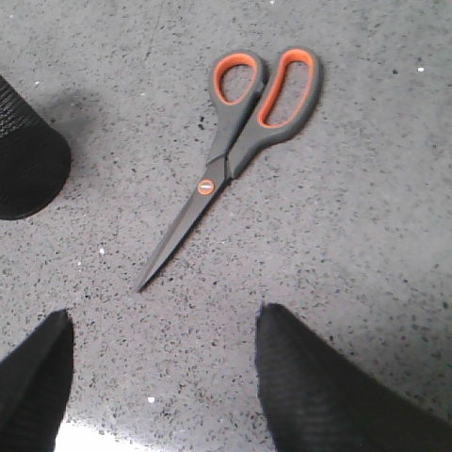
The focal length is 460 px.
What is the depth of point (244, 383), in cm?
25.2
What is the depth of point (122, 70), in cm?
37.0
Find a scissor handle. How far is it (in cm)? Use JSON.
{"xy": [258, 136], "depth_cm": 29.7}
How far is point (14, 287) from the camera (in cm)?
31.9
